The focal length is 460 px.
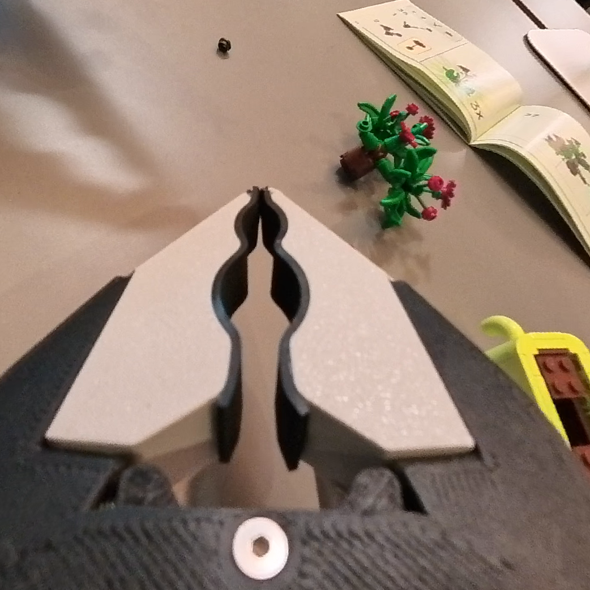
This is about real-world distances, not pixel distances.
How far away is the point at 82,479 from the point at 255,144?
194 mm

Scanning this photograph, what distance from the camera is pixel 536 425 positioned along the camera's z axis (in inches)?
2.88

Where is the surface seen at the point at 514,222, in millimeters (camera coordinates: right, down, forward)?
(137, -50, 296)

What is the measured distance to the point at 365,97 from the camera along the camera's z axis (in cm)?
28.6

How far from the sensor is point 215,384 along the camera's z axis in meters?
0.074

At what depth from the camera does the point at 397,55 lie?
1.013 feet

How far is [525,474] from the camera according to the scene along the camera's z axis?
67 mm

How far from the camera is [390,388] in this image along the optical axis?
76 mm

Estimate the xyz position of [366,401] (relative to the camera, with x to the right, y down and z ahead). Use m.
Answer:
(0.010, 0.015, 0.074)

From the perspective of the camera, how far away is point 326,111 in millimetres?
262

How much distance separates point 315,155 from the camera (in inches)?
9.51

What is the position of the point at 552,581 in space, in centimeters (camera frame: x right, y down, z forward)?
(2.8, 3.0, 5.8)

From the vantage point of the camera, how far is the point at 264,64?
0.839ft
